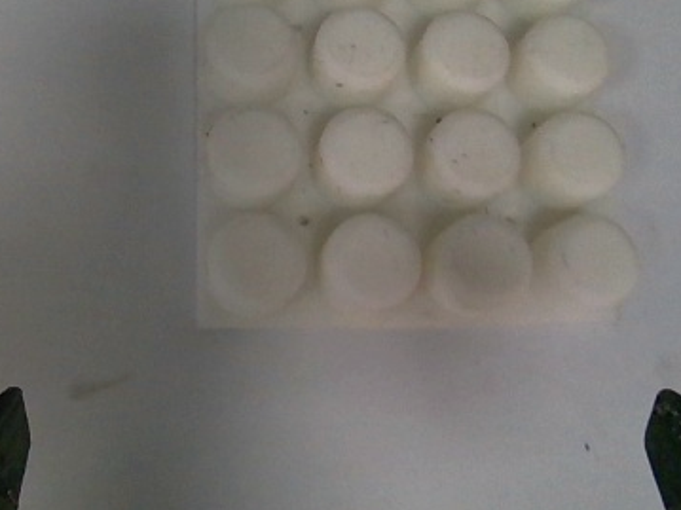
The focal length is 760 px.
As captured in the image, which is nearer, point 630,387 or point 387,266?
point 387,266

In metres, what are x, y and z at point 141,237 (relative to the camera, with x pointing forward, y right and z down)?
(0.219, -0.059, -0.005)

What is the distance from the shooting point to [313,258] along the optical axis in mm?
218

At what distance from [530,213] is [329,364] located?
0.244 feet

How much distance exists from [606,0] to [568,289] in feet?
0.36

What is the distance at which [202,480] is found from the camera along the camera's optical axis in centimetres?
20.8

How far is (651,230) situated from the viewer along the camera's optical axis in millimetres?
247

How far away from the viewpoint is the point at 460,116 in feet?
0.74

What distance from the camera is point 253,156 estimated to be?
0.21m

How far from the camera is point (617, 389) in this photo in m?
0.23

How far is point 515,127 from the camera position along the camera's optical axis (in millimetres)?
240

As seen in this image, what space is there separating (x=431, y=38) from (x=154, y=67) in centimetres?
8.6

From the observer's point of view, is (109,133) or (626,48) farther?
(626,48)

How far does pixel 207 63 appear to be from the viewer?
222 millimetres

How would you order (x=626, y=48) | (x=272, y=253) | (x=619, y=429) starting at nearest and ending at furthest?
(x=272, y=253)
(x=619, y=429)
(x=626, y=48)

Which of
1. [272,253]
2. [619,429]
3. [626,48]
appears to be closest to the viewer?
[272,253]

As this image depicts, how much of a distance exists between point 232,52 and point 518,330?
0.12 meters

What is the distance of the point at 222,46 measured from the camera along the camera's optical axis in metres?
0.22

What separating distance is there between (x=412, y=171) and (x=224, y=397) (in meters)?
0.09

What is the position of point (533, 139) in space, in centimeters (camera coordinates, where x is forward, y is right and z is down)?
(23.1, 5.7, -3.5)

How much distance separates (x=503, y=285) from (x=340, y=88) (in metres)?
0.07

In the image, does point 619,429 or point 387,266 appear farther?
point 619,429

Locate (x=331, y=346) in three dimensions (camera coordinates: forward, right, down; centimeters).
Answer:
(22.3, -0.3, 2.7)
